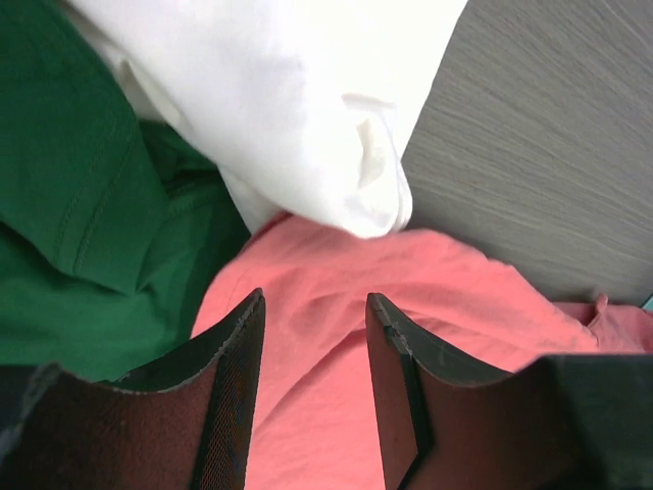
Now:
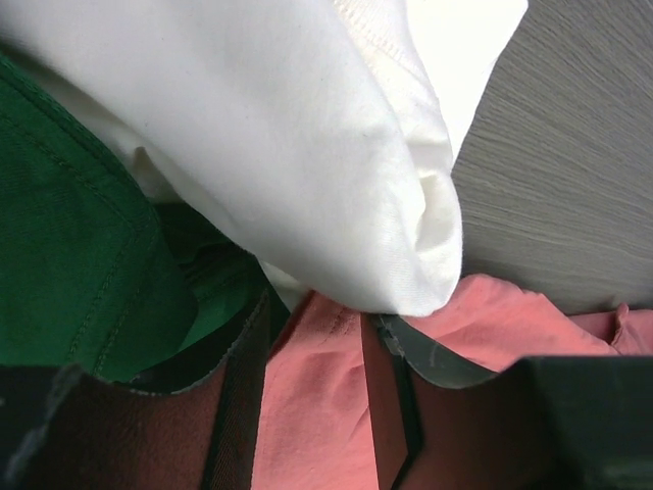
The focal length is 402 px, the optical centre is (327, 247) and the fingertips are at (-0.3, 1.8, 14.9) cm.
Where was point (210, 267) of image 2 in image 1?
[184, 188]
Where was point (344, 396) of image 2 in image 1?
[302, 324]
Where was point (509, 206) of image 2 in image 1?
[475, 182]
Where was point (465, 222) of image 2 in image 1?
[431, 191]
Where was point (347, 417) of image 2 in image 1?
[304, 342]
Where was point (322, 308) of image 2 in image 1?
[284, 236]
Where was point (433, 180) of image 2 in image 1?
[367, 124]
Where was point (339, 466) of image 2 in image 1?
[308, 418]
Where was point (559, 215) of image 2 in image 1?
[527, 197]
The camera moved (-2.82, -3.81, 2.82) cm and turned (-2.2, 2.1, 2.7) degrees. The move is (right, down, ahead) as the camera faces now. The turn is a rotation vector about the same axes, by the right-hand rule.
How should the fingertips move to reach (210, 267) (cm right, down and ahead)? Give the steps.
Same point in image 1: (184, 188)
Lens distortion: small
With the camera's turn undone = (184, 188) rotated by (2.2, -2.1, -2.7) degrees = (163, 179)
Disparity in y = 179 - 267 = -88 px
Pixels from centre = 179 - 247 = -68 px
Depth = (focal length * move down - pixels from centre * move ahead) / disparity = (402 * (-3.81) - (-68) * 2.82) / (-88) = (-1531.62 - (-191.76)) / (-88) = -1339.86 / (-88) = 15.2 cm
Right of the camera = (x - centre x) * depth / focal length = (210 - 327) * 15.2 / 402 = -4.4 cm
Down from the camera = (y - centre y) * depth / focal length = (267 - 247) * 15.2 / 402 = 0.8 cm
From the fingertips = (right, down, depth) - fingertips = (-4.4, 0.8, 15.2) - (-0.3, 1.8, 14.9) = (-4.1, -1.0, 0.3) cm
Between the fingers? maybe
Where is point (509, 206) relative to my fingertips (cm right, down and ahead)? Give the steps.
Same point in image 1: (475, 182)
Lens distortion: small
With the camera's turn undone = (475, 182) rotated by (2.2, -2.1, -2.7) degrees = (456, 160)
Disparity in x = 456 - 509 = -53 px
Pixels from centre = 456 - 327 = 129 px
Depth = (focal length * move right - pixels from centre * move ahead) / disparity = (402 * (-2.82) - 129 * 2.82) / (-53) = (-1133.64 - 363.78) / (-53) = -1497.42 / (-53) = 28.3 cm
Right of the camera = (x - centre x) * depth / focal length = (509 - 327) * 28.3 / 402 = 12.8 cm
Down from the camera = (y - centre y) * depth / focal length = (206 - 247) * 28.3 / 402 = -2.9 cm
From the fingertips = (right, down, depth) - fingertips = (12.8, -2.9, 28.3) - (-0.3, 1.8, 14.9) = (13.1, -4.7, 13.4) cm
Between the fingers? no
